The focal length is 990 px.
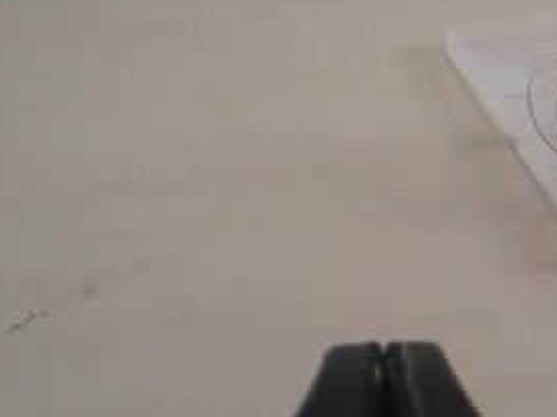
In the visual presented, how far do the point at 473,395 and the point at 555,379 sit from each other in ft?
0.10

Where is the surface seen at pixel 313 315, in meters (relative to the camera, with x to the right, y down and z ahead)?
(0.013, 0.040, 0.375)

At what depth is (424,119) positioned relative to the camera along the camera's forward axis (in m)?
0.48

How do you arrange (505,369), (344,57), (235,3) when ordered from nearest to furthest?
(505,369)
(344,57)
(235,3)

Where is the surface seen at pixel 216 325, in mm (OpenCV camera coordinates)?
(-22, 43, 372)

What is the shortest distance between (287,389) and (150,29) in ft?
0.88

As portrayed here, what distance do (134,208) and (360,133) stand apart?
115 mm

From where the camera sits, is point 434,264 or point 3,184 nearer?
point 434,264

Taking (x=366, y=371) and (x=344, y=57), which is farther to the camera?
(x=344, y=57)

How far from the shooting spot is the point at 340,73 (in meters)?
0.52

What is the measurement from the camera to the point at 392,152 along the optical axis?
460mm

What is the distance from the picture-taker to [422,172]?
1.467 feet

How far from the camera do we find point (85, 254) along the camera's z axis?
40.3 centimetres

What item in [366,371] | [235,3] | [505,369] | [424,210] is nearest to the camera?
[366,371]

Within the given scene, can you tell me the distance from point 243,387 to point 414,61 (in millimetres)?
241

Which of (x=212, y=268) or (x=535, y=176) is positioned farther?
(x=535, y=176)

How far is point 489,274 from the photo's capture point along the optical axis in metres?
0.39

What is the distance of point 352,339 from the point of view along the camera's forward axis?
1.202 ft

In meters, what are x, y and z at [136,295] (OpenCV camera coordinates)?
(-0.053, 0.032, 0.384)

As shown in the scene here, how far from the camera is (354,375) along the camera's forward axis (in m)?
0.11

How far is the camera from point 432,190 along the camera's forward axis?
1.432ft

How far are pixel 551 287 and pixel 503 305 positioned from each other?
0.078 ft

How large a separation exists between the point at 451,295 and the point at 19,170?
0.646ft
